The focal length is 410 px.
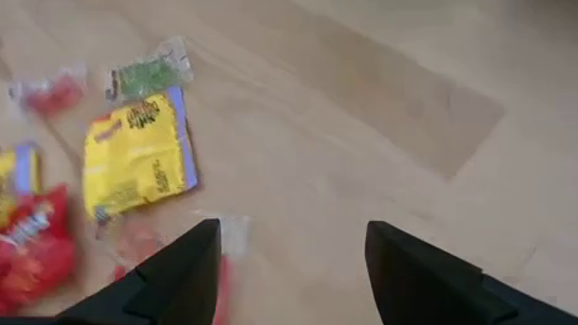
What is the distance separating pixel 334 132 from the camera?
0.782ft

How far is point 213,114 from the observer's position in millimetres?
269

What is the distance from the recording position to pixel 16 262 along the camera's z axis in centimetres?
25.2

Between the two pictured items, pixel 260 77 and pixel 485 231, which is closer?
pixel 485 231

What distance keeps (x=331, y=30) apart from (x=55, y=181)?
22.5 centimetres

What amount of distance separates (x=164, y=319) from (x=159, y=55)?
0.911ft

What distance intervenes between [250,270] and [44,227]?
0.484ft

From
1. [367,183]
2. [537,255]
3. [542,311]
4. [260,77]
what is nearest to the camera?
[542,311]

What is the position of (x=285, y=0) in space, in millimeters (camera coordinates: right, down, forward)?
(-3, -114, 287)

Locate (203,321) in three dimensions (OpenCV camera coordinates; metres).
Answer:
(-0.018, 0.033, 0.083)

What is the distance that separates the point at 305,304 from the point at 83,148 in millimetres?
202

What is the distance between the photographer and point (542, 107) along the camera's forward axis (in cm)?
21.0

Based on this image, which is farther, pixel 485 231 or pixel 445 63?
pixel 445 63

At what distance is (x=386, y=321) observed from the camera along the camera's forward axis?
0.095 metres

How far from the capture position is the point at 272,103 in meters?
0.258

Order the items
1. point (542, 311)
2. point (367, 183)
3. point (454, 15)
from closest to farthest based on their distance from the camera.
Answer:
1. point (542, 311)
2. point (367, 183)
3. point (454, 15)

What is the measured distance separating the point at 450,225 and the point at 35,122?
317 mm

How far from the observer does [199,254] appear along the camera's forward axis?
8.1 cm

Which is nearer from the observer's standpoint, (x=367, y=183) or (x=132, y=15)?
(x=367, y=183)

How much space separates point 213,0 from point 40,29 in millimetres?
187

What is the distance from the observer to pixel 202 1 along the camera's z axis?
0.314 meters

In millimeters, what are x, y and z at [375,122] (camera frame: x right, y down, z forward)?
(48, -23, 233)

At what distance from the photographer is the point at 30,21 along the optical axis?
37.7 cm
